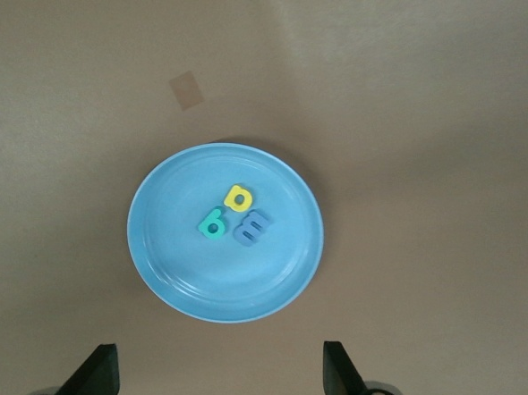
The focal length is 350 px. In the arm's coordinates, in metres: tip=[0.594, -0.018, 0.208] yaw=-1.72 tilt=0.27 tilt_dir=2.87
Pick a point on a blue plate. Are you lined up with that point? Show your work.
Blue plate: pixel (233, 267)
Going straight down, the gripper lands at: (240, 210)
Gap right in the picture: about -0.010 m
Gap up in the picture: about -0.070 m
Picture right, in the arm's axes = (cos(yaw), sin(yaw)) = (cos(-1.72), sin(-1.72)) = (-0.149, -0.989)
Picture up, in the arm's axes = (-sin(yaw), cos(yaw)) = (0.989, -0.149)
Move = gap right * picture right + gap up * picture up = -0.010 * (-0.149, -0.989) + (-0.070) * (0.989, -0.149) = (-0.068, 0.020) m
New position = tip + move = (0.594, -0.018) + (-0.068, 0.020) = (0.526, 0.002) m
Length of the move = sqrt((-0.068)^2 + 0.020^2) = 0.071 m
Lined up (within 0.02 m)? 0.071 >= 0.02, so no
